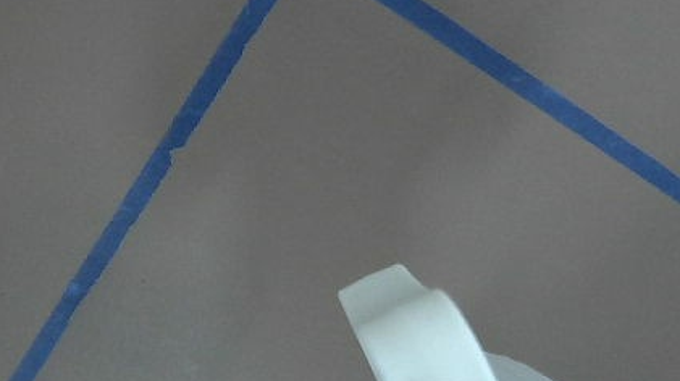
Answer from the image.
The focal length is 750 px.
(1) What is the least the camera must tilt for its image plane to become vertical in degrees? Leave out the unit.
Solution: 63
